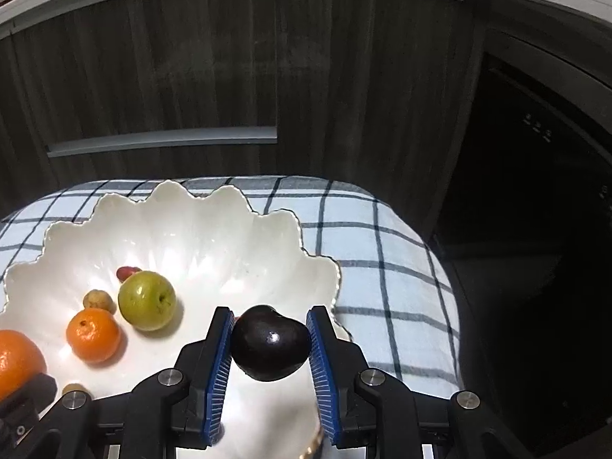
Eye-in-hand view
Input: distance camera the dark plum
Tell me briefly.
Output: Close to 10.4 centimeters.
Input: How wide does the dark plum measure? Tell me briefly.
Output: Approximately 2.8 centimeters.
